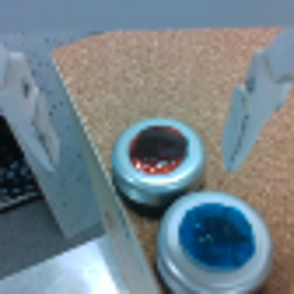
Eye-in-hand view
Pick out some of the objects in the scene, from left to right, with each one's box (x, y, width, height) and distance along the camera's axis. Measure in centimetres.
1. silver jar with red top: [112, 119, 94, 87]; 25.3 cm
2. silver jar with blue top: [158, 192, 115, 102]; 20.7 cm

